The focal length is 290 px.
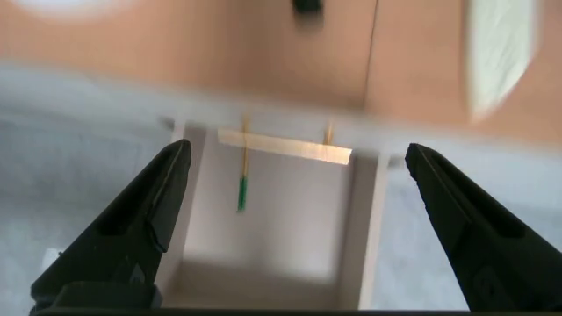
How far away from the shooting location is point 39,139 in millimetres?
909

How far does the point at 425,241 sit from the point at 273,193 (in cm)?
59.3

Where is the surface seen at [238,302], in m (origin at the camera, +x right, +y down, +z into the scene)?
(-0.085, 0.291, 0.578)

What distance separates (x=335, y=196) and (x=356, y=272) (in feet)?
0.528

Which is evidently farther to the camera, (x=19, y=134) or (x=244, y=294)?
(x=19, y=134)

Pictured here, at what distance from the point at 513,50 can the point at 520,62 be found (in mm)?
11

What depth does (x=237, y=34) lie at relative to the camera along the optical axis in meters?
0.217

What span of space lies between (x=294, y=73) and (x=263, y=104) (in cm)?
3.3

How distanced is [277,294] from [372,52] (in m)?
0.508

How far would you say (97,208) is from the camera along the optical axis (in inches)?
35.35

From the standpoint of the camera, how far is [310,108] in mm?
213

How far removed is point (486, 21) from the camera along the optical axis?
0.227m

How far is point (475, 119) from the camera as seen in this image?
0.219m

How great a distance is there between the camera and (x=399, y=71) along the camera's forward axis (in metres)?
0.222

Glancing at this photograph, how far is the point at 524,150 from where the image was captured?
0.222m

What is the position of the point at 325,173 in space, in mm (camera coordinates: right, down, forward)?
(93, 32, 600)

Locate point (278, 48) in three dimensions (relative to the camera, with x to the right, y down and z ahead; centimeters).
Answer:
(-0.1, -8.3, 21.7)

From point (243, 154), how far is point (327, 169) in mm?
176

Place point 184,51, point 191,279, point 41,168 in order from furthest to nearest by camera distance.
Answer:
point 41,168
point 191,279
point 184,51

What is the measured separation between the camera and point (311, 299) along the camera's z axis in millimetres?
578

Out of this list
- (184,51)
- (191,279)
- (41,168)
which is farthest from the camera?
(41,168)

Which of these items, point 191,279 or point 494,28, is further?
point 191,279
